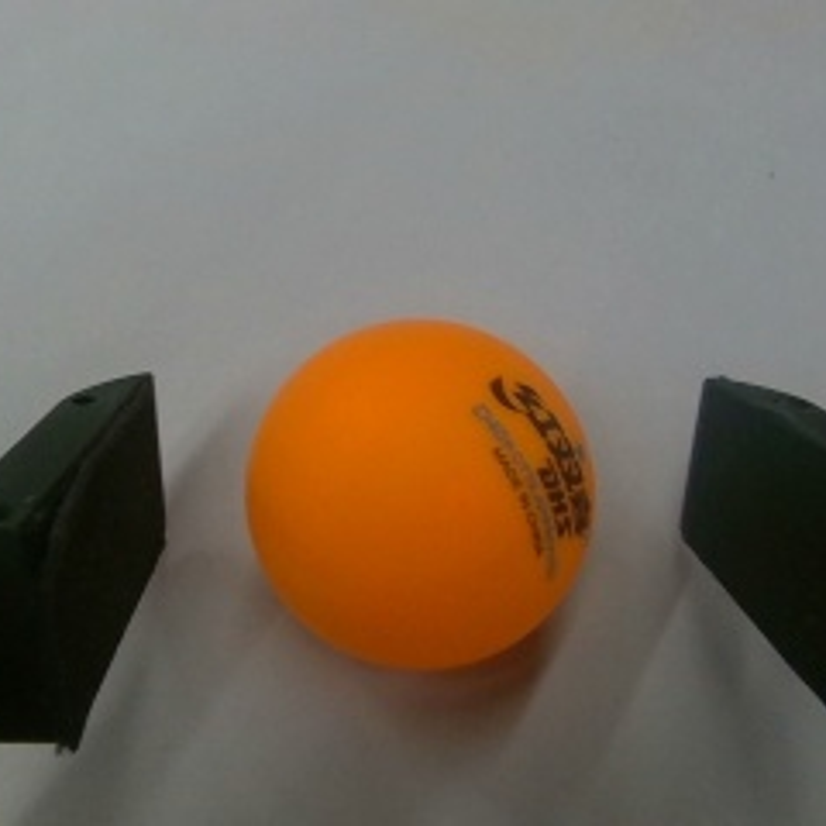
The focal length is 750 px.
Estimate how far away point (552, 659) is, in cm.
10.0
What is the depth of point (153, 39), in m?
0.162
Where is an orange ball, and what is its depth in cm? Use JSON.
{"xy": [421, 473], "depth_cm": 7.5}
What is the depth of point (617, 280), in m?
0.129
